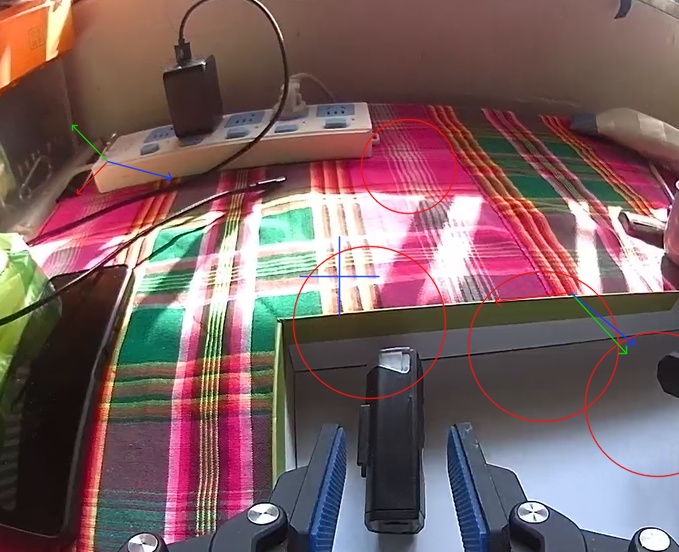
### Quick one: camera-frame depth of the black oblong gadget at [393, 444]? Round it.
12 cm

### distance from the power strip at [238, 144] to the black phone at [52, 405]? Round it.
24 cm

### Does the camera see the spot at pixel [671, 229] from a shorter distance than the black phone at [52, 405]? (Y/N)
N

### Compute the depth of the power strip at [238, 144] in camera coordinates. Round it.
32 cm

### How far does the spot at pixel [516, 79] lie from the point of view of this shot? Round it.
44 cm

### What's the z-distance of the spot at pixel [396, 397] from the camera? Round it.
14 cm

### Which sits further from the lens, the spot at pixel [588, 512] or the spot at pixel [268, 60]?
the spot at pixel [268, 60]

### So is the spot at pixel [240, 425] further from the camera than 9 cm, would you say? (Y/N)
Y

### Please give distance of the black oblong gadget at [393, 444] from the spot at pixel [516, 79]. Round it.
48 cm

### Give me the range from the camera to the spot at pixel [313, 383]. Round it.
17 cm

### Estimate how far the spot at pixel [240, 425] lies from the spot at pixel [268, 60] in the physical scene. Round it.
41 cm

